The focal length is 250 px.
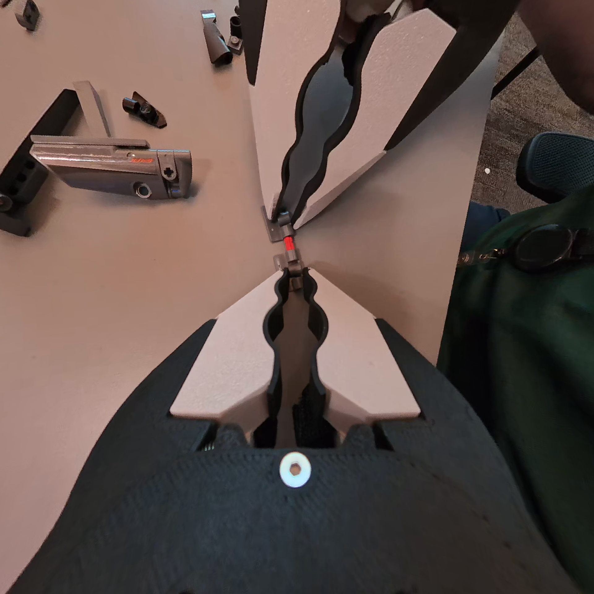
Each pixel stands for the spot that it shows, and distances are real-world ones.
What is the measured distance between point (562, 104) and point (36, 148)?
197.3 centimetres

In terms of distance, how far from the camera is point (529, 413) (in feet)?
0.433

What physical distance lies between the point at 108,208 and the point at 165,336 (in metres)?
0.080

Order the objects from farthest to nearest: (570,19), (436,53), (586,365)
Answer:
(570,19)
(586,365)
(436,53)

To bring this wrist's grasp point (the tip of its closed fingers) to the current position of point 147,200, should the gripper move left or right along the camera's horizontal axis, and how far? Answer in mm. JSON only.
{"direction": "left", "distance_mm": 88}

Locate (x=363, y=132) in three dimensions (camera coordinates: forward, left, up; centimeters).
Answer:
(10.9, -2.9, 7.2)

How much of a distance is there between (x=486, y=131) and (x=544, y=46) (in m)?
1.278

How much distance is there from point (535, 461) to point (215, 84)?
28.2 cm

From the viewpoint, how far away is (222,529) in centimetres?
4.2

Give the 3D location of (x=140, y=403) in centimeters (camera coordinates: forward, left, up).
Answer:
(6.5, 4.1, -2.8)

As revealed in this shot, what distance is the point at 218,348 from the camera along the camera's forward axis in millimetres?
82

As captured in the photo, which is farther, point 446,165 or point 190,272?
point 446,165

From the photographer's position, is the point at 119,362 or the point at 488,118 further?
the point at 488,118

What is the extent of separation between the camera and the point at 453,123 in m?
0.187

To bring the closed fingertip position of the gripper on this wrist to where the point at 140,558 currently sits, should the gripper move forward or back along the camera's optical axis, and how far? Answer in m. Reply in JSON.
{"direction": "back", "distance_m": 0.113}

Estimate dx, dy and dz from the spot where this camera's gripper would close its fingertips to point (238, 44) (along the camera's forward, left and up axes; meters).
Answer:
(0.009, 0.038, 0.147)

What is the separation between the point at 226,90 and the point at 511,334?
23.3 cm

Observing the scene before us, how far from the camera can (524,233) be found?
0.555 ft

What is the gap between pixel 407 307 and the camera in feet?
0.552

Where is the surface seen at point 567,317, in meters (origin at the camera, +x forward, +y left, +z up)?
(0.132, -0.143, -0.011)

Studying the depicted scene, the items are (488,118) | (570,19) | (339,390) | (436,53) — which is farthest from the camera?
(488,118)

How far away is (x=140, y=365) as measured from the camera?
0.455 ft

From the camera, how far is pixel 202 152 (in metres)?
0.155

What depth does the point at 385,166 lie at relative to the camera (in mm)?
175

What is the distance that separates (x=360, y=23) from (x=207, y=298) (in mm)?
151

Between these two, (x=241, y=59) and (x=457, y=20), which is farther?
(x=241, y=59)

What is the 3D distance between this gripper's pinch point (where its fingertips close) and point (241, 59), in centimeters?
14.6
